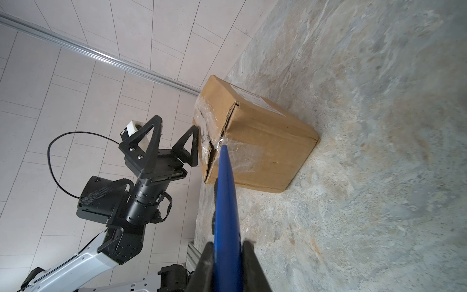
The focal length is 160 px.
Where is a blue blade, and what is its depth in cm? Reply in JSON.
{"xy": [227, 245], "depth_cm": 7.8}
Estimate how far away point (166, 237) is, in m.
0.76
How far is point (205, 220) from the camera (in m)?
0.65
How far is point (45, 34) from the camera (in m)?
0.67
